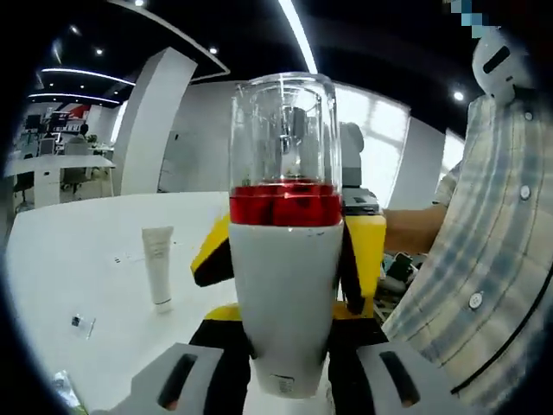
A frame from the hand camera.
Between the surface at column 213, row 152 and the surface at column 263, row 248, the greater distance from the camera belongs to the surface at column 213, row 152.
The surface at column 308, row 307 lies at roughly 6 cm from the camera.
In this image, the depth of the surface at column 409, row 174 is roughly 202 cm.
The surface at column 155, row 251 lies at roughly 24 cm from the camera.
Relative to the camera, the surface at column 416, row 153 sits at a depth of 194 cm.
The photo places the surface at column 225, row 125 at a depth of 259 cm.
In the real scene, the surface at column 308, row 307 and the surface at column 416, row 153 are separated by 279 cm, point to point.
